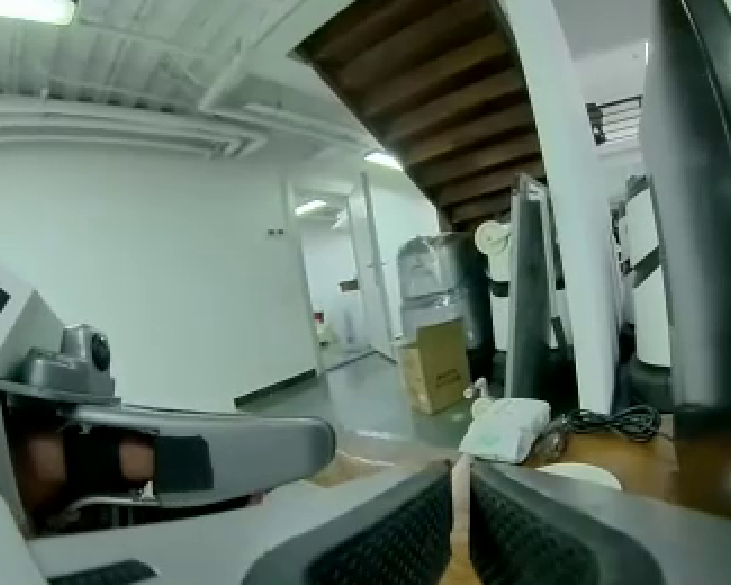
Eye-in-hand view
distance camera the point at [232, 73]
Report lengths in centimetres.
Roughly 337.5 cm

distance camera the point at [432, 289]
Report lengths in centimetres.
Roughly 365.3 cm

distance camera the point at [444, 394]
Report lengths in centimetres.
Roughly 299.1 cm

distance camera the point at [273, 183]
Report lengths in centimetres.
Roughly 577.5 cm

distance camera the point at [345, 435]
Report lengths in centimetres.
Roughly 295.3 cm

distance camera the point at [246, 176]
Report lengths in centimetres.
Roughly 545.3 cm

